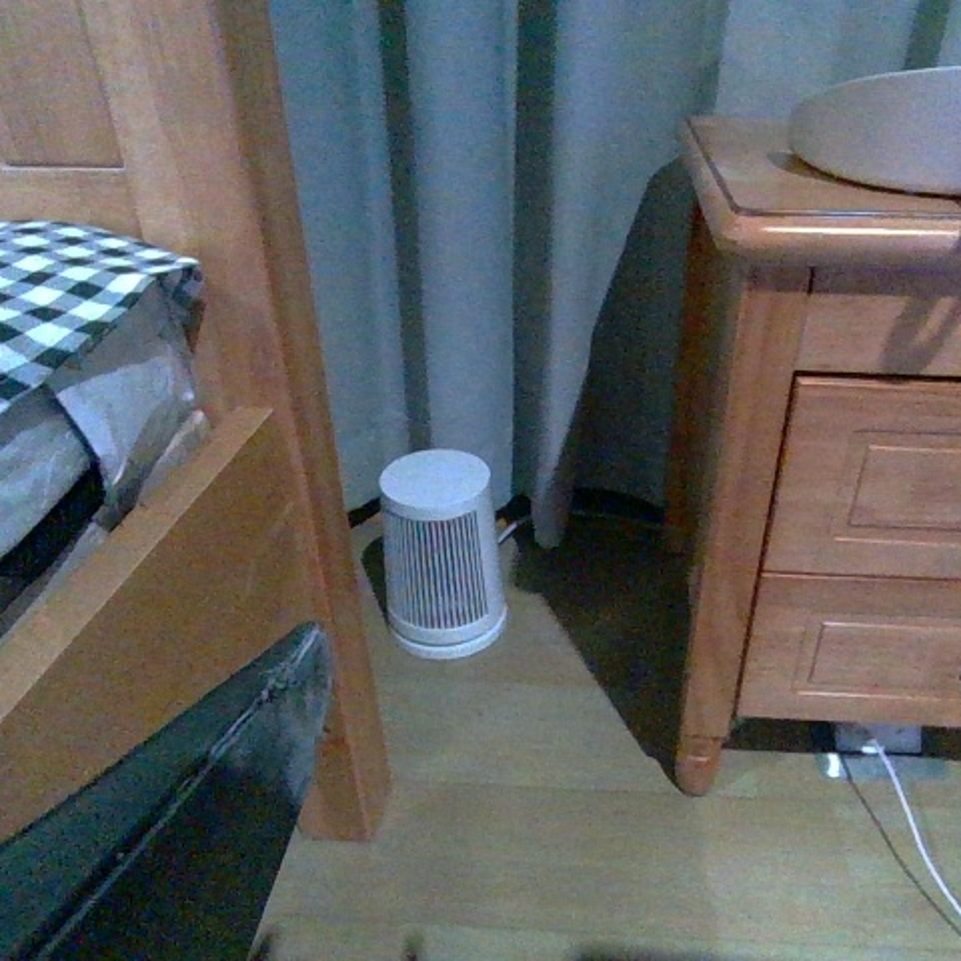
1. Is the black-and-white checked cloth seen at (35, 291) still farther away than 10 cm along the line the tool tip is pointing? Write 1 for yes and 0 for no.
1
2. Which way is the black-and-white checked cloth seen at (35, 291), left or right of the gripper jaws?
left
